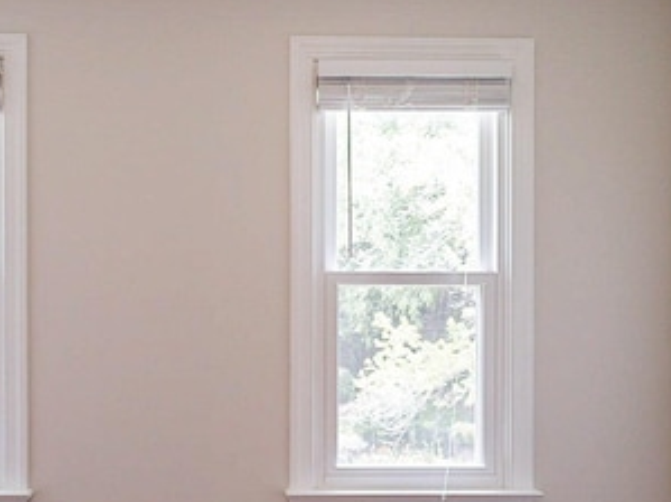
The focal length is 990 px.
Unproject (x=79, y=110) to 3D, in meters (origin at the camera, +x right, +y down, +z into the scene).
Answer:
(-0.89, -0.49, 3.41)

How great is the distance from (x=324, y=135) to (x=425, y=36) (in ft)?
1.62

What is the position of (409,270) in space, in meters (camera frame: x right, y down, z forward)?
(0.26, 0.07, 3.59)

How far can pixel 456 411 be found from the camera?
3584 millimetres

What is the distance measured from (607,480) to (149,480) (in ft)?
5.31

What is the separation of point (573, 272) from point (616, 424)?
0.56 m

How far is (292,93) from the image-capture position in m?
3.53

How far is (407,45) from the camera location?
3.61 meters

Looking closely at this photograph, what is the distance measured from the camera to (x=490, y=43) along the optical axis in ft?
12.0

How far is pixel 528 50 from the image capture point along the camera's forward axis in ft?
12.1

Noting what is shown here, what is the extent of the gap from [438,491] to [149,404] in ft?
3.48

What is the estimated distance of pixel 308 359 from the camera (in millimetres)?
3456

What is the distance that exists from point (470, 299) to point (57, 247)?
1.47 meters

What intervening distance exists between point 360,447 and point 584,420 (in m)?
0.80

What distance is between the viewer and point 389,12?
3624 millimetres

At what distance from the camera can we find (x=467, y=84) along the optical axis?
11.9 ft

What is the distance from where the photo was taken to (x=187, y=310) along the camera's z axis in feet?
11.2

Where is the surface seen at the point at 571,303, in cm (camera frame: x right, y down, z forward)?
(82, 19, 364)
